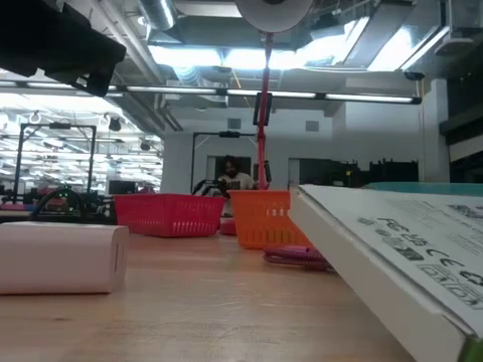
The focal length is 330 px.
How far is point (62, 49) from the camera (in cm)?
23.1
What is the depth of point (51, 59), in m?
0.23
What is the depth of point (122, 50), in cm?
23.8
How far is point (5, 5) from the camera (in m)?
0.21
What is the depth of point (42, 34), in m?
0.23
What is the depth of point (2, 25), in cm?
21.6
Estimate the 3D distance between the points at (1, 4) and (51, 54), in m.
0.04
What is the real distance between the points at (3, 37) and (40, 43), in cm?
2.1
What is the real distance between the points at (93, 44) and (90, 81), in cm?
11.7
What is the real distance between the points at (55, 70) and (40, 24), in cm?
3.3
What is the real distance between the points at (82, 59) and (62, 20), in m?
0.03
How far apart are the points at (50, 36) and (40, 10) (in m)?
0.02
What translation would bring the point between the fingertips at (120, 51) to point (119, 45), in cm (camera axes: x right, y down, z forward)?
0.1, -0.3, -0.4
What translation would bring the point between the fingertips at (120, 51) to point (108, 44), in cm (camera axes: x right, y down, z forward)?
-0.7, -0.3, -0.5
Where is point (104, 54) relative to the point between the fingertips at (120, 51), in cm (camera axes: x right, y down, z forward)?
-1.0, 0.4, -0.4
